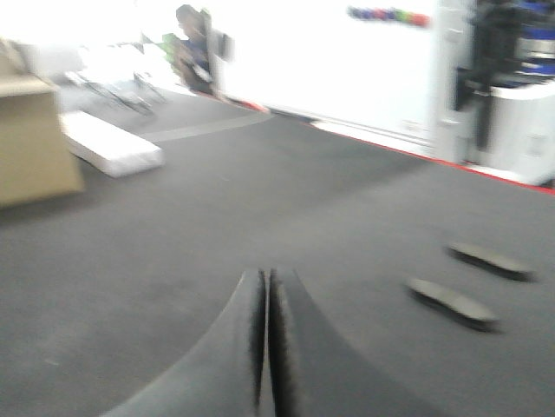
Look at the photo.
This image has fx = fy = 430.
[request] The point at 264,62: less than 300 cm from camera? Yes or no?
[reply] Yes
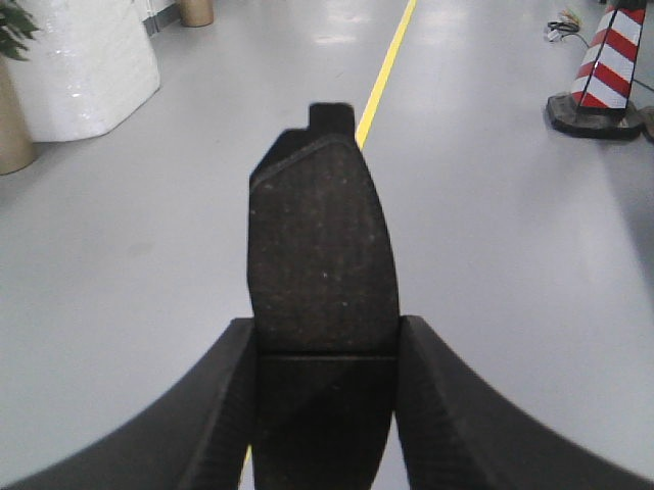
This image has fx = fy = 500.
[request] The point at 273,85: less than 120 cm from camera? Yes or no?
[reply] No
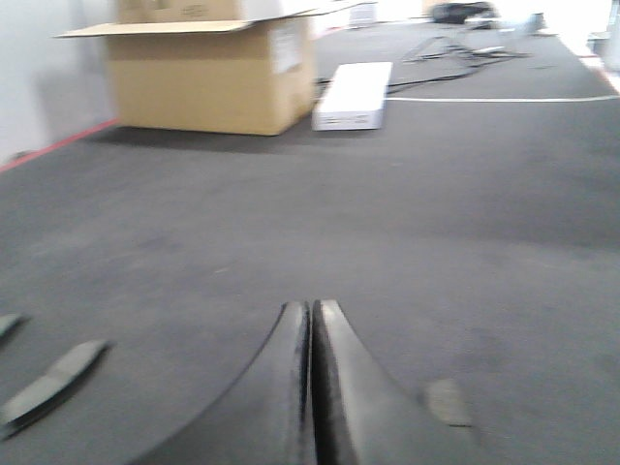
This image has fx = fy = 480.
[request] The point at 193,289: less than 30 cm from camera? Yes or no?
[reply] No
